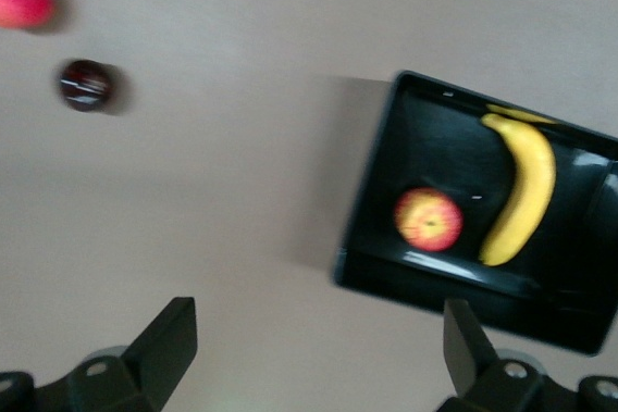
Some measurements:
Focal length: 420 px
Query: A point one quarter of the way from the apple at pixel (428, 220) toward the banana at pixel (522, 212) lies on which side of the apple, right or left?
Result: Right.
Query: Which way should the gripper drift, right or left, to steer clear of the apple?
Result: Left.
Query: Using top-left origin pixel coordinates, which of the apple or the red fruit at pixel (24, 4) has the maximum vertical coordinate?
Result: The apple.
Query: Which way should the camera pan to push the banana further from the centre of the view, right or left?
Result: Left.
